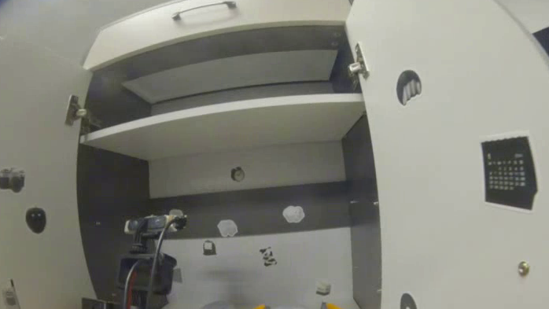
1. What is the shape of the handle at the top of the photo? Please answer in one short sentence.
The handle is a slim, elongated bar.
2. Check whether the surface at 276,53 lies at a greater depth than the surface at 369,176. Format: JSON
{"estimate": true}
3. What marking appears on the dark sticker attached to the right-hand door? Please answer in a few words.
A calendar-like grid of small light marks
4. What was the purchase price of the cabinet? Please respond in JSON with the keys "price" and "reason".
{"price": null, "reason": "The price of the cabinet cannot be determined from the photo."}
